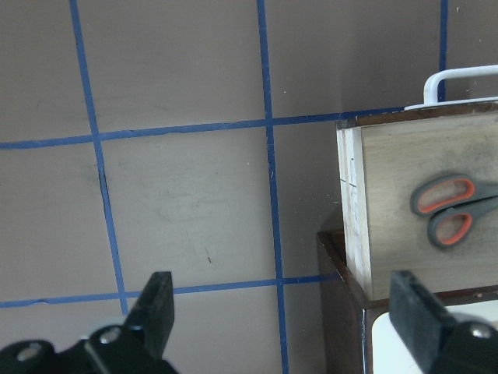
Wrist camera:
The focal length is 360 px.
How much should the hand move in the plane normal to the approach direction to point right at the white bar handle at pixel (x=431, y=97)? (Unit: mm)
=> To center the white bar handle at pixel (x=431, y=97) on the tool axis, the gripper moves 152 mm right and 82 mm up.
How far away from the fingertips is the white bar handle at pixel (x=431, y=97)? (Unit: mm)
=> Distance from the claw tips to the white bar handle at pixel (x=431, y=97) is estimated at 274 mm.
